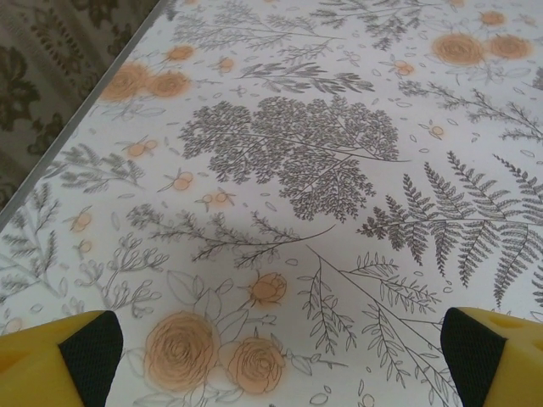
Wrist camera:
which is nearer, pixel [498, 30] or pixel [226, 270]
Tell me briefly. It looks like pixel [226, 270] is nearer.
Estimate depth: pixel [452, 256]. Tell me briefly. Around 19.0 cm.
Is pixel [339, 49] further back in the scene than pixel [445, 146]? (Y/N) Y.
